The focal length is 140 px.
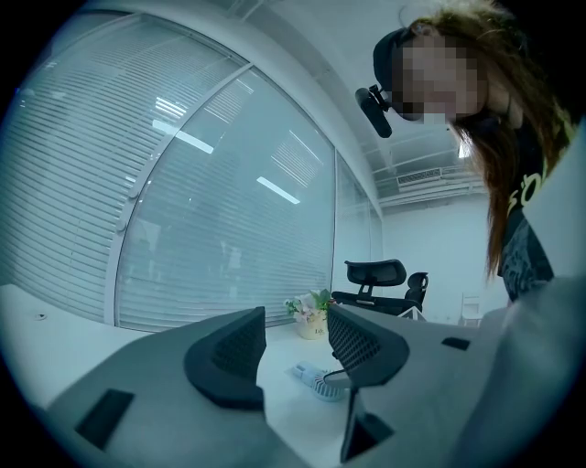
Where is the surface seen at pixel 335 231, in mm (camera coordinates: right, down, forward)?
(323, -23, 1057)

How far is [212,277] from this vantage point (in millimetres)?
423

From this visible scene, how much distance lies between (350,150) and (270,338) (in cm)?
219.5

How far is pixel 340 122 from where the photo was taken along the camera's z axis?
1.63 metres

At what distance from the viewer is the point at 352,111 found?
5.535 ft

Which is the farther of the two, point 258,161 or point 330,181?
point 330,181

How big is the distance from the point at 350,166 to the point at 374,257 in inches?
54.24

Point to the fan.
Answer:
(318, 377)

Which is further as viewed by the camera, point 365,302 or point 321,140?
point 321,140

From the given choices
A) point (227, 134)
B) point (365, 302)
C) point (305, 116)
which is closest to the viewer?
point (227, 134)

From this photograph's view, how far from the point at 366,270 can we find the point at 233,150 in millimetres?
870

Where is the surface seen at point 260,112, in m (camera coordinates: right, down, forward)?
(-0.196, -0.705, 0.631)

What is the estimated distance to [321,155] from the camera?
107.4 cm

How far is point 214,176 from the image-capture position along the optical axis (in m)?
0.45

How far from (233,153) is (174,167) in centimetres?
25.3

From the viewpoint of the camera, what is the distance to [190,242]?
1.256 ft

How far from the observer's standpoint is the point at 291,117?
0.84m

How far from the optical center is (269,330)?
497mm
